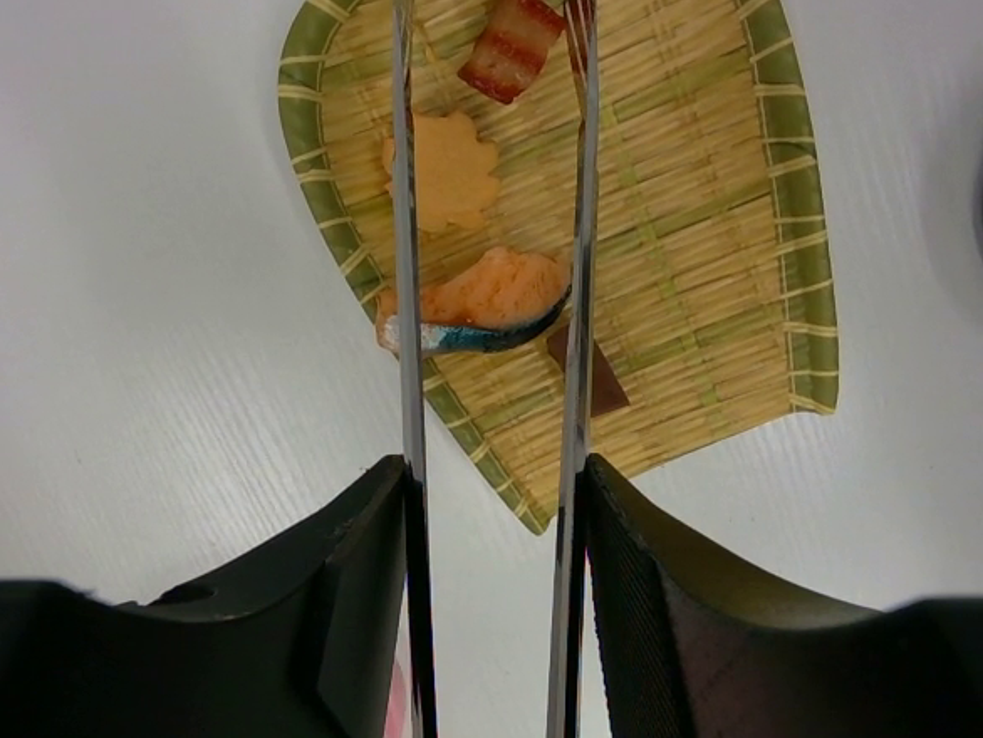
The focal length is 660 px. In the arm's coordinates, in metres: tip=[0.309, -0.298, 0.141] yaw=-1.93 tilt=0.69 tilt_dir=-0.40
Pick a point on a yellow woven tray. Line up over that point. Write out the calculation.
Yellow woven tray: pixel (698, 235)
Going straight down, the gripper lands at: (486, 389)
Error right in the image ≈ 0.080 m
Error up in the image ≈ 0.057 m
Image right, in the arm's axes = (cos(yaw), sin(yaw)) = (cos(-1.93), sin(-1.93)) = (-0.352, -0.936)
Image up, in the arm's axes = (-sin(yaw), cos(yaw)) = (0.936, -0.352)
Move = error right × image right + error up × image up = 0.080 × (-0.352, -0.936) + 0.057 × (0.936, -0.352) = (0.025, -0.095) m
Target = tip + move = (0.309, -0.298) + (0.025, -0.095) = (0.334, -0.393) m
Length of the move = √(0.025² + (-0.095)²) = 0.098 m
Lined up before the move (within 0.02 m)? 0.098 ≥ 0.02, so no
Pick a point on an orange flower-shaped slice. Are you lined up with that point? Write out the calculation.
Orange flower-shaped slice: pixel (442, 168)
Going straight down, the gripper lands at: (486, 389)
Error right in the image ≈ -0.015 m
Error up in the image ≈ 0.079 m
Image right, in the arm's axes = (cos(yaw), sin(yaw)) = (cos(-1.93), sin(-1.93)) = (-0.352, -0.936)
Image up, in the arm's axes = (-sin(yaw), cos(yaw)) = (0.936, -0.352)
Move = error right × image right + error up × image up = -0.015 × (-0.352, -0.936) + 0.079 × (0.936, -0.352) = (0.079, -0.014) m
Target = tip + move = (0.309, -0.298) + (0.079, -0.014) = (0.388, -0.312) m
Length of the move = √(0.079² + (-0.014)²) = 0.080 m
Lined up (within 0.02 m)? 0.080 ≥ 0.02, so no
